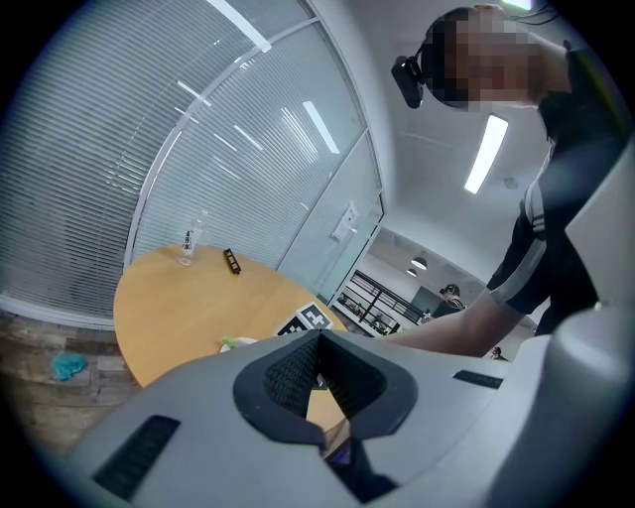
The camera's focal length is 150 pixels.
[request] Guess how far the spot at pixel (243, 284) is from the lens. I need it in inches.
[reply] It's roughly 25.5 in from the lens.
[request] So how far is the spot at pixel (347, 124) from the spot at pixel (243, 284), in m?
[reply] My estimate is 1.530 m.
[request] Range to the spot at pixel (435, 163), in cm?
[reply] The depth is 200.5 cm.
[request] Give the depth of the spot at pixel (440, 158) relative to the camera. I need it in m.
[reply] Estimated at 1.828 m.
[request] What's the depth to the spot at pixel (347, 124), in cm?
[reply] Roughly 110.7 cm.
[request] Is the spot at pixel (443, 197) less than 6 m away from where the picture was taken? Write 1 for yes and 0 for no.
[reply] 1
